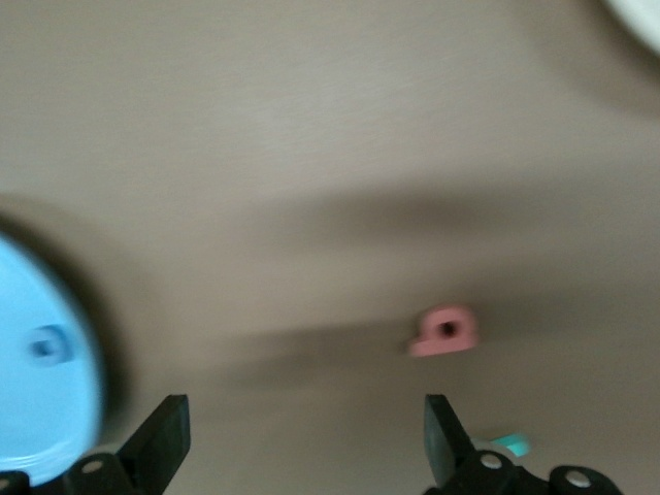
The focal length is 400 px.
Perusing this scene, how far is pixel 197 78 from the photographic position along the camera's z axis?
0.204 meters

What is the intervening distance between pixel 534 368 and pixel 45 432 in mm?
303

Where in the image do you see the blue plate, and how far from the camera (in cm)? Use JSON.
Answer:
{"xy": [36, 407], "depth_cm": 25.2}

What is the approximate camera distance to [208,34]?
0.652ft

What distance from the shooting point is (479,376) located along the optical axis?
0.740ft

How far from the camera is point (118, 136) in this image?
0.706 ft

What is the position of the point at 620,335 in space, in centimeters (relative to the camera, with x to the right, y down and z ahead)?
(15.3, 4.5, 21.2)

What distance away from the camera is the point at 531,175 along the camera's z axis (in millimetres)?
198

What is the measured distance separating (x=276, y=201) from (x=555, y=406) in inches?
7.63

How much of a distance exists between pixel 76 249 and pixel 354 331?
169mm

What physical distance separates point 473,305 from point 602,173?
91 mm

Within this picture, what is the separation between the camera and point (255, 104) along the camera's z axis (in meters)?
0.204

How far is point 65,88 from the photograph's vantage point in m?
0.212

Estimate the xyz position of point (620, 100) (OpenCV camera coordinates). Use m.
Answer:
(0.135, -0.071, 0.187)

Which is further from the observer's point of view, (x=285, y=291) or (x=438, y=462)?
(x=285, y=291)

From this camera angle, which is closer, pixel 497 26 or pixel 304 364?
pixel 497 26

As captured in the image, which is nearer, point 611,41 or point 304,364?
point 611,41

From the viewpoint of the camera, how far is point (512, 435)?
231 mm
